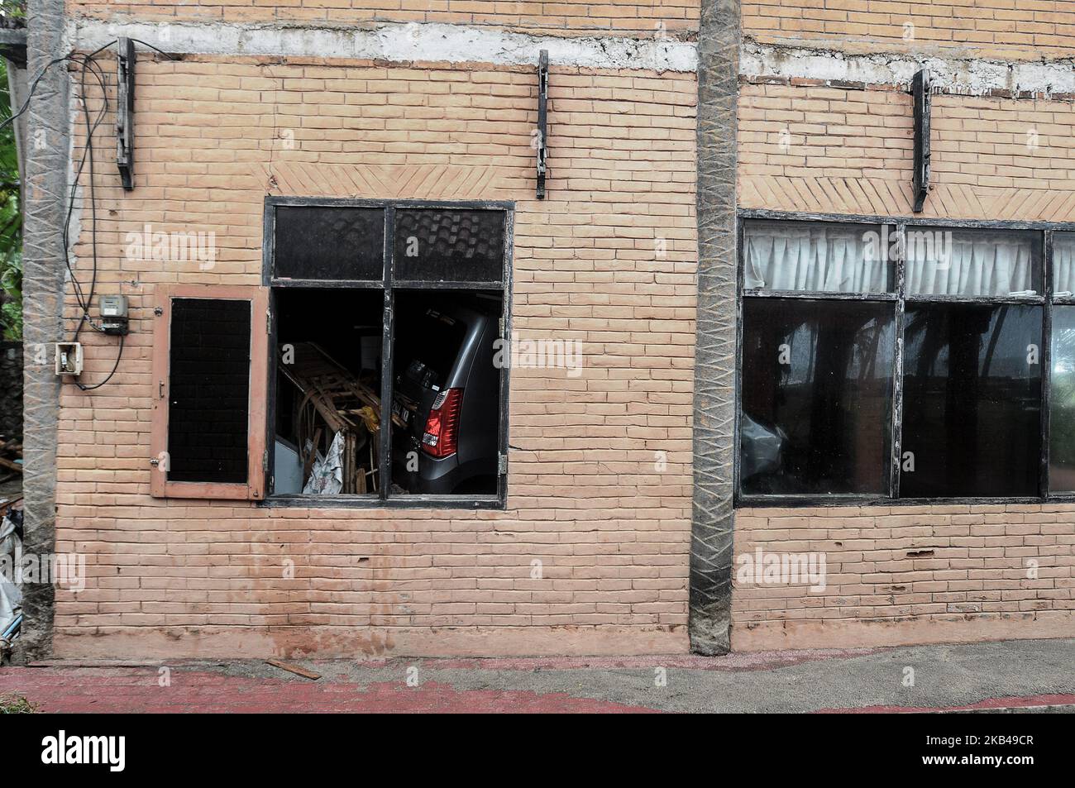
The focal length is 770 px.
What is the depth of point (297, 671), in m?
5.00
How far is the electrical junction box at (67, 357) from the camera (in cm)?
497.7
